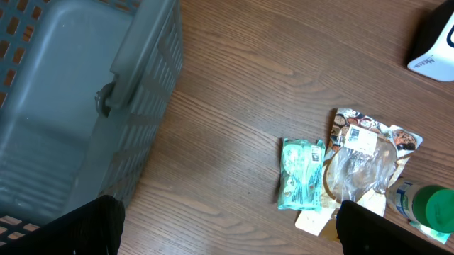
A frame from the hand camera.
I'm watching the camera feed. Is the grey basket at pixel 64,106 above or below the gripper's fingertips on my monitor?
The grey basket at pixel 64,106 appears above the gripper's fingertips in the picture.
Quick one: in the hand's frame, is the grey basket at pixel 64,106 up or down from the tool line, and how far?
The gripper's vertical error to the grey basket at pixel 64,106, expressed in its own frame, is 6.1cm down.
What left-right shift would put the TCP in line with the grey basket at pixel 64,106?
Roughly 26.7cm to the left for the grey basket at pixel 64,106.
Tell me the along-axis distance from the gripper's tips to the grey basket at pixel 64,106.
Around 28.0cm to go.
